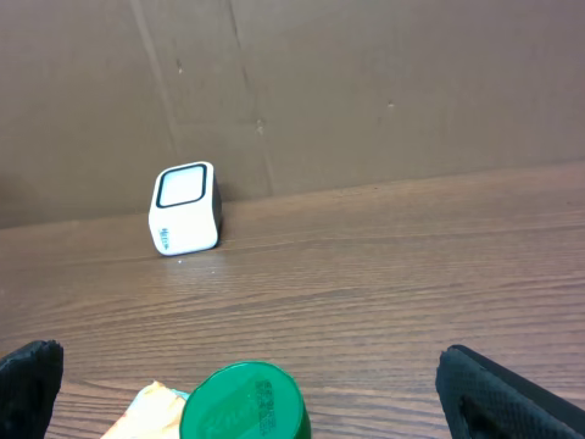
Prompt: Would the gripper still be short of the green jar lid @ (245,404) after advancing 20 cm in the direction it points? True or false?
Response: false

